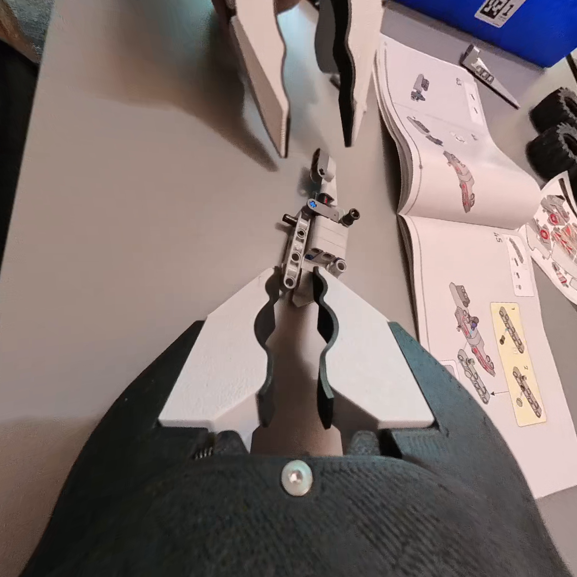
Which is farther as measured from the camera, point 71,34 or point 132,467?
point 71,34

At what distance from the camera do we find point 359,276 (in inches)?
6.81

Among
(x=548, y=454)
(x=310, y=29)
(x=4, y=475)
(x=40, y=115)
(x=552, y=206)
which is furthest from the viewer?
(x=552, y=206)

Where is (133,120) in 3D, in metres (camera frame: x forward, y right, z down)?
(0.158, -0.088, -0.096)

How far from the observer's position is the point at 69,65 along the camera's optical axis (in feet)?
0.51

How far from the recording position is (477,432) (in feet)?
0.19

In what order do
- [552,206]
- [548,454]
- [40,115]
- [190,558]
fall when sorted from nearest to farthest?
[190,558], [40,115], [548,454], [552,206]

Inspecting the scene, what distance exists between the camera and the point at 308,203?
6.07 inches

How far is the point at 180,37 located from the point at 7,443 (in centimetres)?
24.4

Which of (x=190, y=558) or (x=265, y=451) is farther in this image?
(x=265, y=451)

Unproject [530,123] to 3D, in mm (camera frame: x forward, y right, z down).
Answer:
(296, 276, -187)

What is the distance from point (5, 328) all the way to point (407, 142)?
0.25 m

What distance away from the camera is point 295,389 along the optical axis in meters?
0.14

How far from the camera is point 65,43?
158 millimetres

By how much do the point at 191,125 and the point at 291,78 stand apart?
9.3 centimetres

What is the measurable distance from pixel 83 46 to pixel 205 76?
0.07 m

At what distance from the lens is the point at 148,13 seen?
7.14 inches

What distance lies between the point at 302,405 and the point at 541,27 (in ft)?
1.59

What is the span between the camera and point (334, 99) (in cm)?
21.3

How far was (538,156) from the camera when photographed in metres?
0.27

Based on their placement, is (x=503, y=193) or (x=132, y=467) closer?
(x=132, y=467)

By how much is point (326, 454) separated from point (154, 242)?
14.3cm

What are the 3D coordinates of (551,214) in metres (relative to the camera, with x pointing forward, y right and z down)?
(0.259, 0.265, -0.074)
